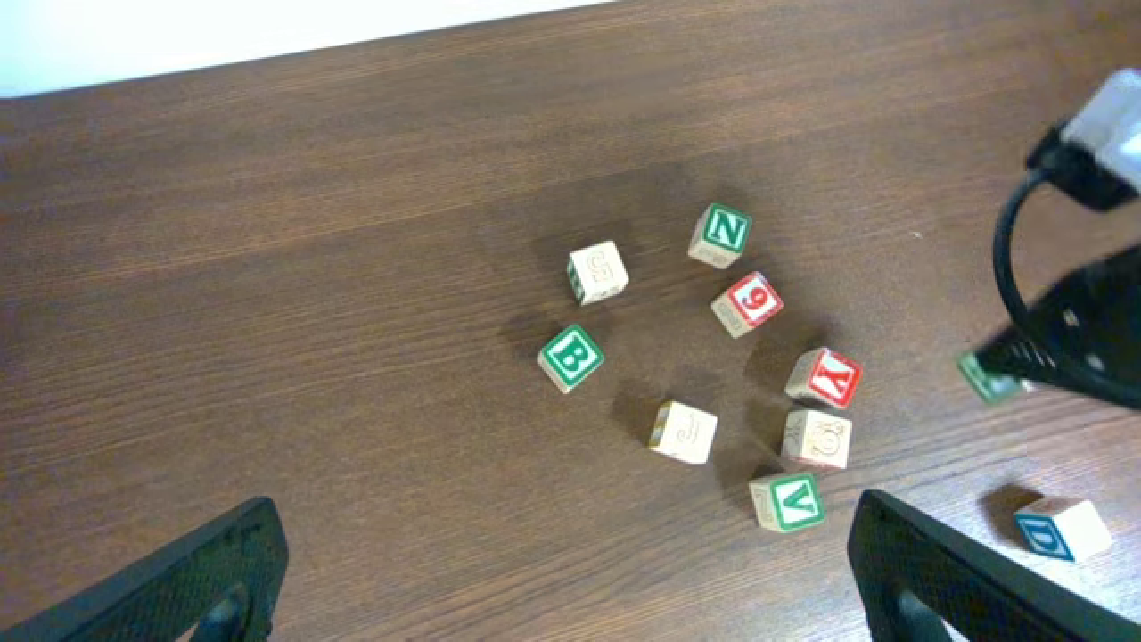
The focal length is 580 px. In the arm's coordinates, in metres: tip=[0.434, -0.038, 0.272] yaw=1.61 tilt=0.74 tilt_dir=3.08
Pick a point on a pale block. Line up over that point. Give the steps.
Pale block: pixel (687, 425)
Going straight down, the gripper lands at: (530, 495)
Offset right in the picture ~ 0.096 m
Offset up in the picture ~ 0.043 m
Picture right, in the arm's axes = (cos(yaw), sin(yaw)) = (cos(1.61), sin(1.61)) = (-0.039, 0.999)
Picture up, in the arm's axes = (-sin(yaw), cos(yaw)) = (-0.999, -0.039)
Move = offset right * picture right + offset up * picture up = 0.096 * (-0.039, 0.999) + 0.043 * (-0.999, -0.039) = (-0.047, 0.094) m
Goal = tip + move = (0.434, -0.038) + (-0.047, 0.094) = (0.387, 0.056) m
Distance to move = sqrt((-0.047)**2 + 0.094**2) = 0.105 m
Already lined up (within 0.02 m)? 0.105 >= 0.02, so no
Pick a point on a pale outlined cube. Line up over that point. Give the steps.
Pale outlined cube: pixel (1059, 523)
Going straight down, the gripper lands at: (530, 495)
Offset right in the picture ~ 0.339 m
Offset up in the picture ~ -0.015 m
Picture right, in the arm's axes = (cos(yaw), sin(yaw)) = (cos(1.61), sin(1.61)) = (-0.039, 0.999)
Picture up, in the arm's axes = (-sin(yaw), cos(yaw)) = (-0.999, -0.039)
Move = offset right * picture right + offset up * picture up = 0.339 * (-0.039, 0.999) + (-0.015) * (-0.999, -0.039) = (0.002, 0.339) m
Goal = tip + move = (0.434, -0.038) + (0.002, 0.339) = (0.436, 0.301) m
Distance to move = sqrt(0.002**2 + 0.339**2) = 0.339 m
Already lined up (within 0.02 m)? 0.339 >= 0.02, so no
